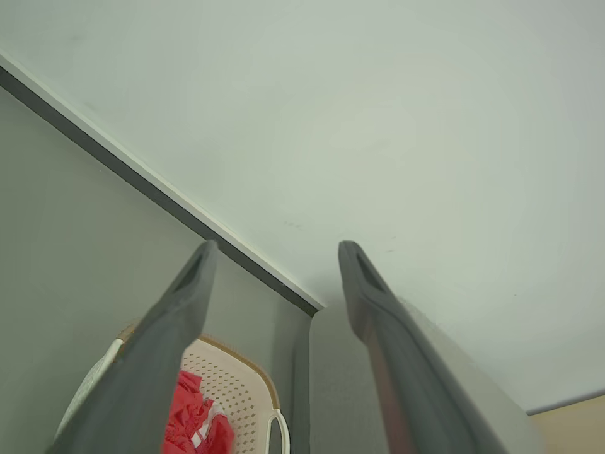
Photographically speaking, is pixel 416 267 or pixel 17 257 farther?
pixel 416 267

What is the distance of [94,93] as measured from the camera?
55.3 cm

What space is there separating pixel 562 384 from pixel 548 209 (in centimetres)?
96.8

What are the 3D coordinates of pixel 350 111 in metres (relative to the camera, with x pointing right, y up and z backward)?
(0.091, 0.221, -0.599)

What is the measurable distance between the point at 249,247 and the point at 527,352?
105.0 cm

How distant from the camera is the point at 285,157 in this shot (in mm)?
648

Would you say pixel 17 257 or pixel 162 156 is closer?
pixel 17 257

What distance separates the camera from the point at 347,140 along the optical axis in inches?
24.85

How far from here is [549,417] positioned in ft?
4.002

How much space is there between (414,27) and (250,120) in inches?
12.70

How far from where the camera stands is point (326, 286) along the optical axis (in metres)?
0.871

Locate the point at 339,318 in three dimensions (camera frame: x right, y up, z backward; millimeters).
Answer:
(86, -215, -712)

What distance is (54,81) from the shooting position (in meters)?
0.535

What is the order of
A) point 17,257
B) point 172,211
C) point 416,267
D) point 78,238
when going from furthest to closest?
point 416,267
point 172,211
point 78,238
point 17,257

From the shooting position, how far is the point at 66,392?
0.383m

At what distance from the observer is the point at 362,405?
54.3 cm

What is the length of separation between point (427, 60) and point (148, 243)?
2.120 ft

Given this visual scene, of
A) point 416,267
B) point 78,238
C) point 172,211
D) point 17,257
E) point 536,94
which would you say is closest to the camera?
point 17,257

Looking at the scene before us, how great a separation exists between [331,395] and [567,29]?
77.2 cm

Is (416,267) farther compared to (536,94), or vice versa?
(416,267)

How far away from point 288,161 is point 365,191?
0.611 ft

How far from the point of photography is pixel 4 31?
0.480 m

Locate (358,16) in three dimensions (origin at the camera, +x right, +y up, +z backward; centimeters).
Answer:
(9.2, 34.5, -51.2)
